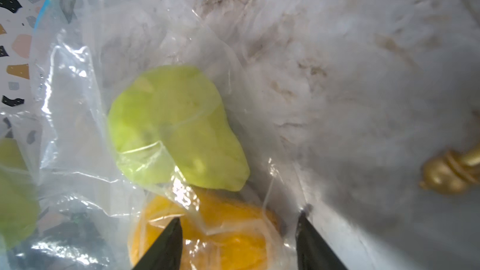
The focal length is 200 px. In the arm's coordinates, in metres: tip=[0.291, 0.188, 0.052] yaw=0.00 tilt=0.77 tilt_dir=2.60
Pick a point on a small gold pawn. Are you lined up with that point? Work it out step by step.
Small gold pawn: at (451, 172)
Where the gripper would land if it went straight down: (279, 197)
Offset right in the picture ≈ 0.071 m
Offset up in the picture ≈ 0.035 m
Picture right, in the arm's axes = (cos(yaw), sin(yaw)) = (cos(0.00), sin(0.00)) = (1.000, 0.000)
Picture up, in the arm's axes = (-sin(yaw), cos(yaw)) = (0.000, 1.000)
Move = offset right · picture right + offset up · picture up = 0.071 · (1.000, 0.000) + 0.035 · (0.000, 1.000) = (0.071, 0.035) m
Goal = tip + move = (0.291, 0.188) + (0.071, 0.035) = (0.362, 0.223) m
Distance to move = √(0.071² + 0.035²) = 0.079 m
Lined up (within 0.02 m)? 0.079 ≥ 0.02, so no
